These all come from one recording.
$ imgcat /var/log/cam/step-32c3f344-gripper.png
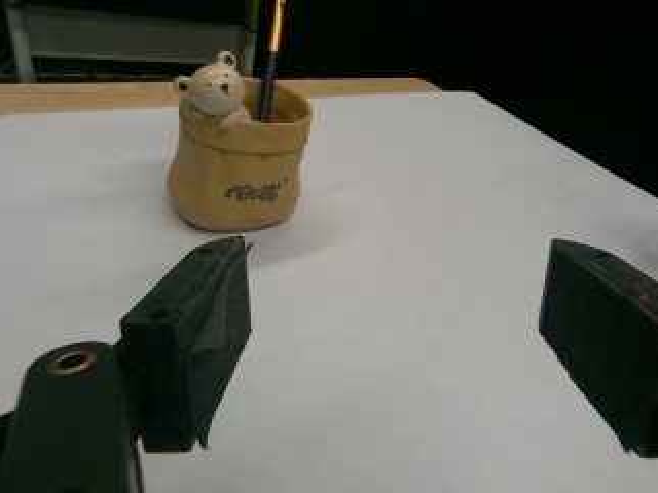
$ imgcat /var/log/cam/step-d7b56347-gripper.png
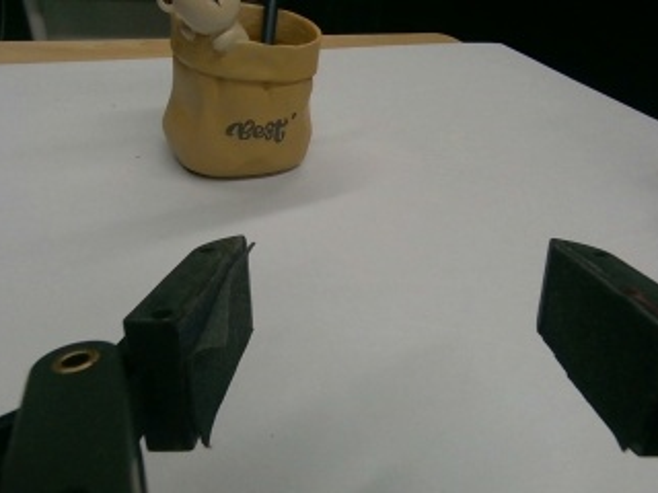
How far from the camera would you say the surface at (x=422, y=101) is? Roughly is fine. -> 407 millimetres
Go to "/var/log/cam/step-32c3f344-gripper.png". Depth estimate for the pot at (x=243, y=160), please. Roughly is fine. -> 260 millimetres
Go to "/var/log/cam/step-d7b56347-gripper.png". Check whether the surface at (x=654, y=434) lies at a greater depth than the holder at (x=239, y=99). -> no
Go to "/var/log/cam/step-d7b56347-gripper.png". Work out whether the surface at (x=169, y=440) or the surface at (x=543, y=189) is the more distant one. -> the surface at (x=543, y=189)
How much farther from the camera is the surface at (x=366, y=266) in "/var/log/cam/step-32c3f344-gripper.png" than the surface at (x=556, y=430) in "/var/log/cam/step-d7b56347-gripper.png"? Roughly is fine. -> 126 millimetres
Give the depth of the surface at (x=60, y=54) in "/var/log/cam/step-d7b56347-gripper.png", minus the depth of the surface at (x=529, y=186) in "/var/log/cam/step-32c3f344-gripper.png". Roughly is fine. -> -68 millimetres
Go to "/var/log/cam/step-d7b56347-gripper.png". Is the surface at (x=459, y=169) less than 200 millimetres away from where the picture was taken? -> no
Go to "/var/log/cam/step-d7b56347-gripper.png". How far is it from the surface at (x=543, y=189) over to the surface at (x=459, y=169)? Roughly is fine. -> 65 millimetres
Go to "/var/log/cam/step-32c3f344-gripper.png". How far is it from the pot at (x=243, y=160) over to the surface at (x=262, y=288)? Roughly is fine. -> 74 millimetres
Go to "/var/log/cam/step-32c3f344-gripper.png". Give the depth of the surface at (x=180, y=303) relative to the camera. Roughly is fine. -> 72 millimetres
